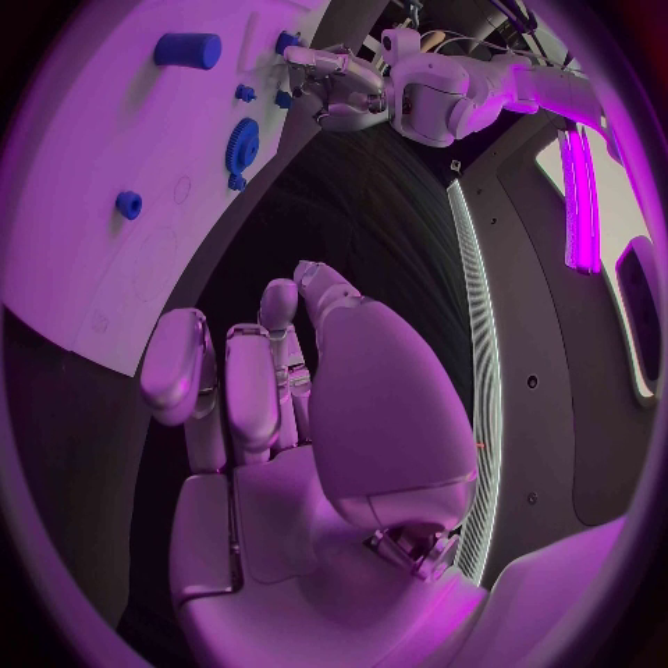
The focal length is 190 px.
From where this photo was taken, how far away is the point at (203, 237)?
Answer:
Roughly 21.0cm
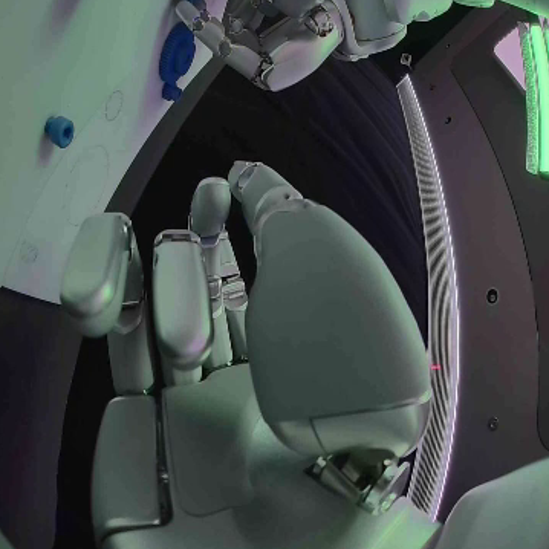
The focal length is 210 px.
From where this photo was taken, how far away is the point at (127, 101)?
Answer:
Roughly 13.3cm
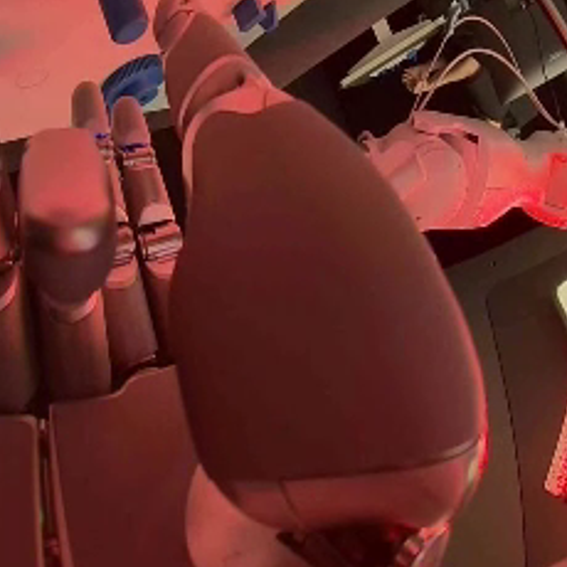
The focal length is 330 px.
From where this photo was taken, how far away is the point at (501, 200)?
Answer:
Roughly 37.3cm
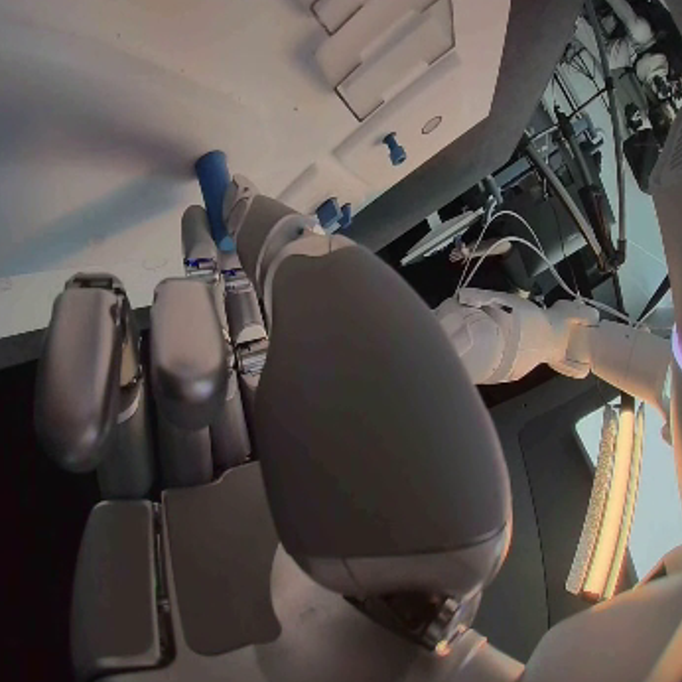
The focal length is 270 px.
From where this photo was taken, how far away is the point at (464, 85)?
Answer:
Roughly 17.1cm
